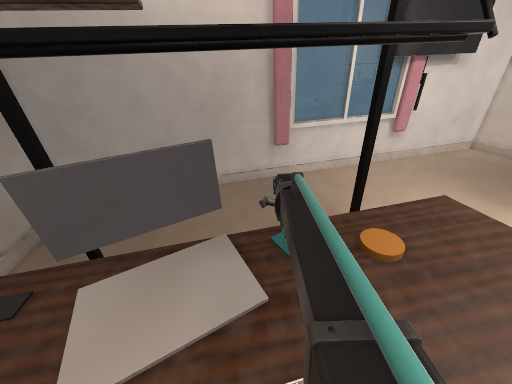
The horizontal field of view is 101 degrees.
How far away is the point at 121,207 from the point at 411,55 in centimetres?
327.7

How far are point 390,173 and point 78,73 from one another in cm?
372.7

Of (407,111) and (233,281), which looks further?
(407,111)

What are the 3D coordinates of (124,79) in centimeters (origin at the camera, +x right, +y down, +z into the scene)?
(-132.0, -112.9, 211.8)

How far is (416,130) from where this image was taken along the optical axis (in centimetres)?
317.2

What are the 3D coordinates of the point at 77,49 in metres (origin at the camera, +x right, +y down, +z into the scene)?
(-0.508, -0.406, 0.601)

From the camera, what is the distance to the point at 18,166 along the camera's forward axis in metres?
1.931

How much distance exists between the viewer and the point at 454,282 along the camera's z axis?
1.755ft

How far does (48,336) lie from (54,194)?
1.047ft

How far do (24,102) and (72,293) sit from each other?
100.10 inches

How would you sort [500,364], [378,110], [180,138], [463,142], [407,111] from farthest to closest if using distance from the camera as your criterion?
[463,142]
[407,111]
[180,138]
[378,110]
[500,364]

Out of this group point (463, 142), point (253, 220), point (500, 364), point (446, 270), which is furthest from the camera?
point (463, 142)

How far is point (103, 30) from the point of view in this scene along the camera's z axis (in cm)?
58.3

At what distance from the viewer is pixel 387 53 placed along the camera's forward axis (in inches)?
52.44

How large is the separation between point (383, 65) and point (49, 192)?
5.805 feet

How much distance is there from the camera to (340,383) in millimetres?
128

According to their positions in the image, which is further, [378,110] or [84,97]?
[84,97]

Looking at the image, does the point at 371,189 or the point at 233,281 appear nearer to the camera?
the point at 233,281

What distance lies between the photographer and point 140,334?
45.0cm

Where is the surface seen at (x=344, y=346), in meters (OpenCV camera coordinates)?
(0.062, 0.107, 0.147)

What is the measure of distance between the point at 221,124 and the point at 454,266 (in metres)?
2.390

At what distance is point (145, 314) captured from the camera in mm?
488

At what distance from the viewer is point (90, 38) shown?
0.585 m
